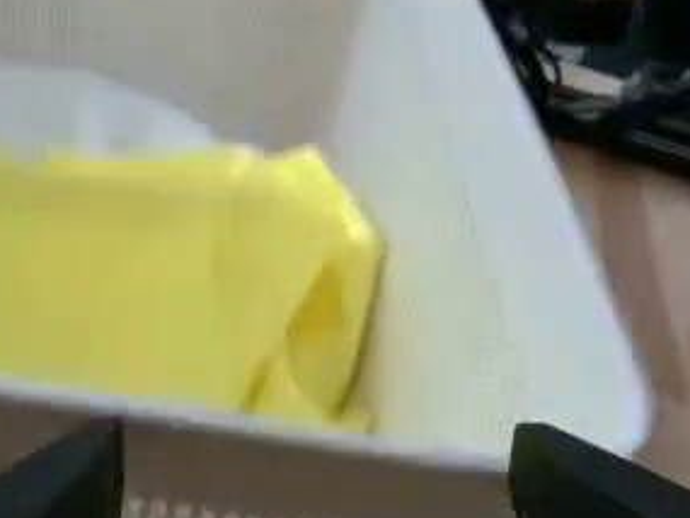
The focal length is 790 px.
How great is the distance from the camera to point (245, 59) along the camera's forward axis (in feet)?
1.43

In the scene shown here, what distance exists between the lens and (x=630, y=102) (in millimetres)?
733

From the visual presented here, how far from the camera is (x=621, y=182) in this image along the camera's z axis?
70.9cm

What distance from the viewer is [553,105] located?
0.74m

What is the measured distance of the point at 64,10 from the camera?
43.0 cm

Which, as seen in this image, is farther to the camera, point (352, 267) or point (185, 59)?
point (185, 59)

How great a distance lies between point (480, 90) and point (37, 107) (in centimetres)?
27.7

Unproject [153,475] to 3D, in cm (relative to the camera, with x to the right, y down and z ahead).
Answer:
(-3.2, 3.6, 12.4)

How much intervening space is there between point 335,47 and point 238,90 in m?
0.06

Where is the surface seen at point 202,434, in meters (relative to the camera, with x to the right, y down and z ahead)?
(-0.022, 0.027, 0.118)

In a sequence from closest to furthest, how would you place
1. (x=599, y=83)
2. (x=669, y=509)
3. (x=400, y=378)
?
(x=669, y=509)
(x=400, y=378)
(x=599, y=83)

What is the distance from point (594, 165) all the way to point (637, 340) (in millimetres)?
231

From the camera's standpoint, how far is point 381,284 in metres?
0.28

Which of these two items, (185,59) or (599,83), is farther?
(599,83)

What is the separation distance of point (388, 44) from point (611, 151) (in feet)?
1.50

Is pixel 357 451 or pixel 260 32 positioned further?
pixel 260 32

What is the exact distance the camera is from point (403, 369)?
251 mm

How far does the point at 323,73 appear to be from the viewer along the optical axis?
42.5 cm

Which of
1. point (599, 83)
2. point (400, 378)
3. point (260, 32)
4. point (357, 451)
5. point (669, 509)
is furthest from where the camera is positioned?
point (599, 83)

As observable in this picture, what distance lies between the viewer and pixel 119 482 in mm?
99

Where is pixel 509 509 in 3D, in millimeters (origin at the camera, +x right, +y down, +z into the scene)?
(29, 44, 137)

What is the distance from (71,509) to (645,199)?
68.1 cm

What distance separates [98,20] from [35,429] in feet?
1.20
